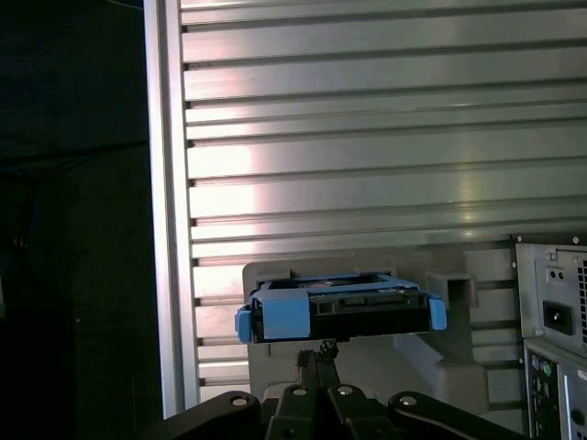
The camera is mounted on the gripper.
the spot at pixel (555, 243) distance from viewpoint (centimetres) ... 29.7
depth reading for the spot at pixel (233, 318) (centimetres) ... 35.9
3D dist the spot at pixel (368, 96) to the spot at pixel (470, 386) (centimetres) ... 27.1
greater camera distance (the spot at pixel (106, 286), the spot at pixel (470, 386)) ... spot at pixel (106, 286)
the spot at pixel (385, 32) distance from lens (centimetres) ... 36.3
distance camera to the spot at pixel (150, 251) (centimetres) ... 117.2
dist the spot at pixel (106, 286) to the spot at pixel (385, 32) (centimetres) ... 113.3
